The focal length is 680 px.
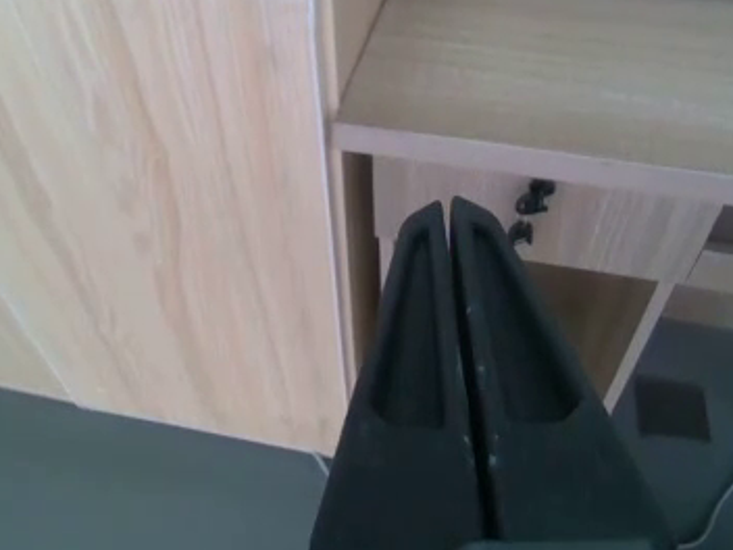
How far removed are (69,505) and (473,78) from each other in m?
0.787

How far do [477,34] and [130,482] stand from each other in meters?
0.755

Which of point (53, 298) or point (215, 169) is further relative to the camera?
point (53, 298)

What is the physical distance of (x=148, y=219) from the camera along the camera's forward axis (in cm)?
64.1

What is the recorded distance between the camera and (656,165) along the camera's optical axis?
0.488 metres

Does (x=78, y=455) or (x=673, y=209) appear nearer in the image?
(x=673, y=209)

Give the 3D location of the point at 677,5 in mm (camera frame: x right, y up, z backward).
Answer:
(280, 241, -613)

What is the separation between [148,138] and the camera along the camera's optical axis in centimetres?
56.2

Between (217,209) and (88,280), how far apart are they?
0.211 meters

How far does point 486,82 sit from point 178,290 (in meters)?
0.377

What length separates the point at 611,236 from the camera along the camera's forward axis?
561mm

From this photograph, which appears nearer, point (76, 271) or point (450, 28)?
point (450, 28)

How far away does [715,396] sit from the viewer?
1.062 m

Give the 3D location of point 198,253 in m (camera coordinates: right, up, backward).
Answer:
(-0.158, 0.019, -0.663)

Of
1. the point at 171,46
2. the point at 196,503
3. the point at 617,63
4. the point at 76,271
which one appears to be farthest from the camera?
the point at 196,503

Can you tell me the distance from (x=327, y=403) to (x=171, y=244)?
29.2 cm

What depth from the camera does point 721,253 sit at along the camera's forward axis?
55.5cm

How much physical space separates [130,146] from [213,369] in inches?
13.37

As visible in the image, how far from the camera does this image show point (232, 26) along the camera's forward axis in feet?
1.536

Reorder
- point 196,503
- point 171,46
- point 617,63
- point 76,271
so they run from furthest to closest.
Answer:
point 196,503 > point 76,271 > point 617,63 > point 171,46

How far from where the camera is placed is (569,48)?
573 mm

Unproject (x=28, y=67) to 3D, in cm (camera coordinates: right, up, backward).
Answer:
(-25.5, 15.7, -52.8)

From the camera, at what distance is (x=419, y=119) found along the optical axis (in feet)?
1.701
